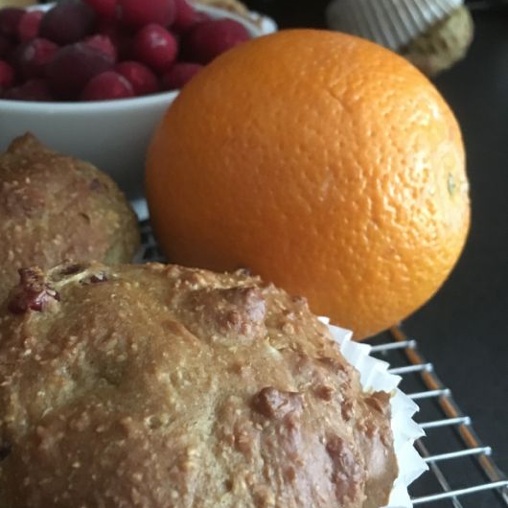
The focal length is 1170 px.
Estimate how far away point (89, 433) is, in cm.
20.7
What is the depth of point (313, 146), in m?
0.247
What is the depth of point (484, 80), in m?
0.468
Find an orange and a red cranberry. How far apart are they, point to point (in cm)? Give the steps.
Orange: pixel (315, 176), depth ≈ 24.7 cm
Red cranberry: pixel (213, 38), depth ≈ 31.3 cm
Difference across the image ≈ 4.8 cm
Depth difference = 31.3 − 24.7 = 6.6 cm
Straight-line distance = √(difference across the image² + depth difference²) = √(4.8² + 6.6²) = 8.2 cm
